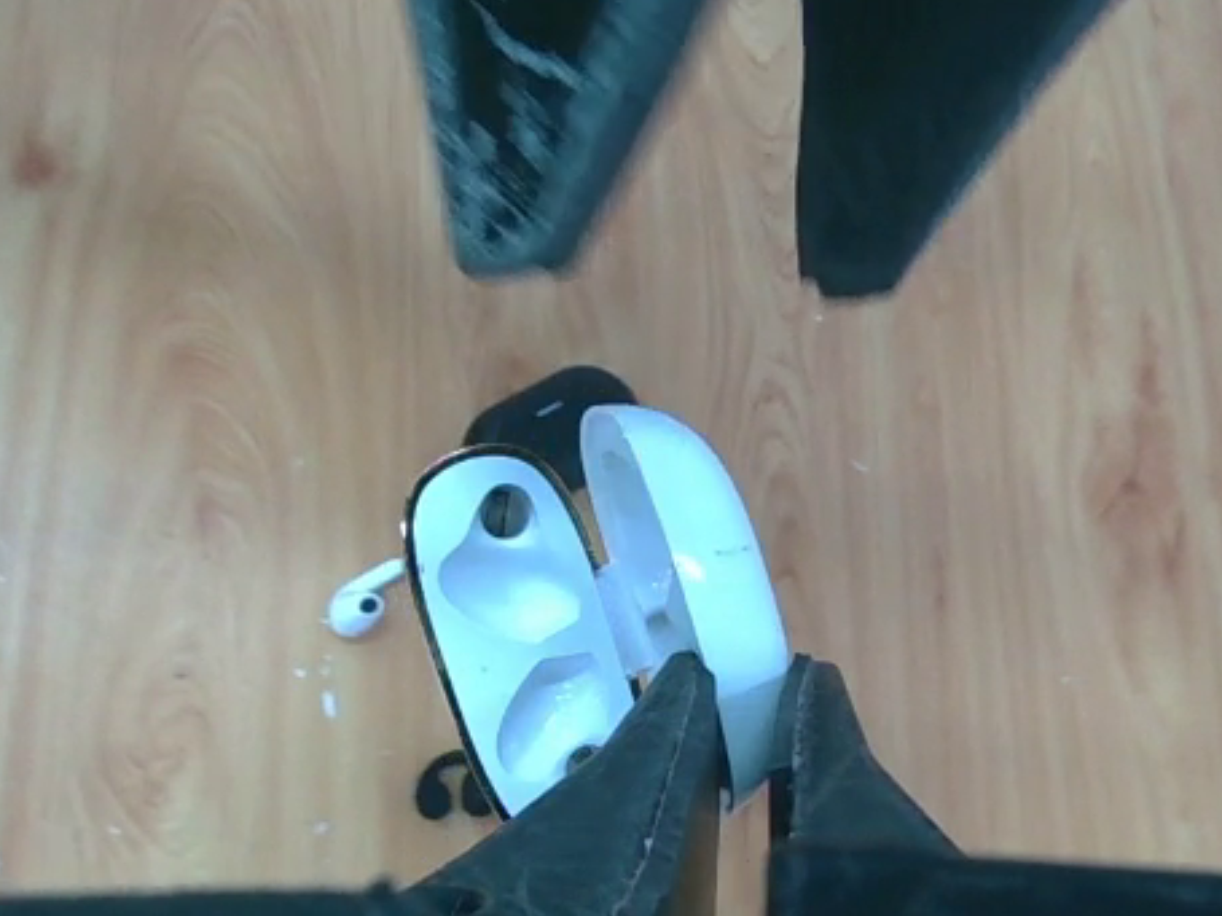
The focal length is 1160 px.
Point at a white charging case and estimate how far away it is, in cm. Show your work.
Location: (559, 621)
Opposite edges: (441, 674), (767, 572)
Apparent span = √((767 - 441)² + (674 - 572)²) = 342 px
Real span ≈ 4.3 cm
Distance = focal length · real span / apparent span = 1160 · 4.3 / 342 = 14.6 cm
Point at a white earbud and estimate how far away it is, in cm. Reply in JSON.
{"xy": [353, 613], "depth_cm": 36.7}
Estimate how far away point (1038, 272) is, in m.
0.535
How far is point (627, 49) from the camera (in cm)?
9.7
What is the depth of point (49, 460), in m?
0.350
